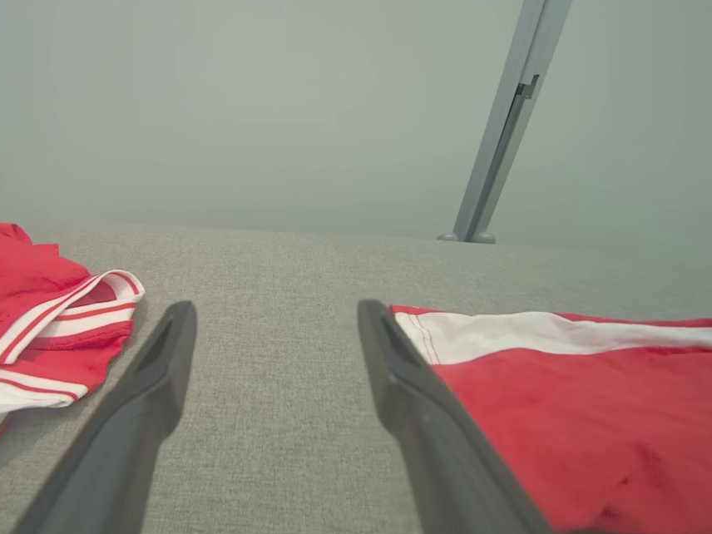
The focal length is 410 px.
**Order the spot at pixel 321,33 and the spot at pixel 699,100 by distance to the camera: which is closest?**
the spot at pixel 321,33

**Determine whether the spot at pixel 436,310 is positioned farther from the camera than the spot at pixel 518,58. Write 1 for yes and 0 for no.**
0

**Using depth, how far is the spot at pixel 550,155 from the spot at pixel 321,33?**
approximately 42.7 centimeters

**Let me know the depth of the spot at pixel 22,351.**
approximately 20.7 centimeters

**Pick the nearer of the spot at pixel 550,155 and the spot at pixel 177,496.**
the spot at pixel 177,496

